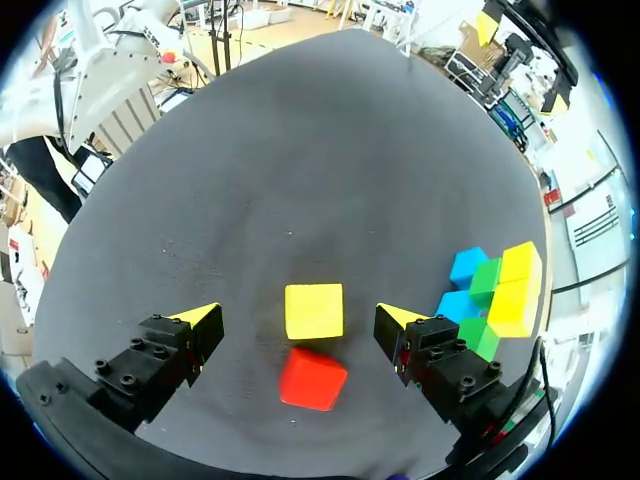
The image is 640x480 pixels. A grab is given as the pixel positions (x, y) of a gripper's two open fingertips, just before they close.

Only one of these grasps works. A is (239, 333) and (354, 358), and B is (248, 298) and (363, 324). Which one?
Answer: B

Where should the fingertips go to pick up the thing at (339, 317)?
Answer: [[265, 309], [347, 306]]

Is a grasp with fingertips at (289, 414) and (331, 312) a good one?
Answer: No

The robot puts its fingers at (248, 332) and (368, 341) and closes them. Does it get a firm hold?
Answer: No

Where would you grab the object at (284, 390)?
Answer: [[268, 361], [345, 382]]

